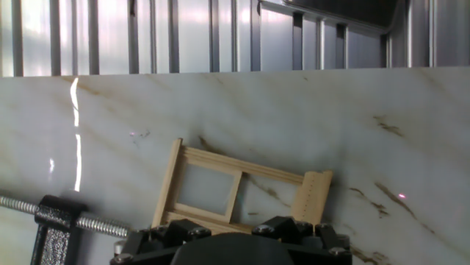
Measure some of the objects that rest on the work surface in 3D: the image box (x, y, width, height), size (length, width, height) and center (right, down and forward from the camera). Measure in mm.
wooden frame: [152, 138, 181, 96]; [148, 78, 23]; [6, 59, 311] mm

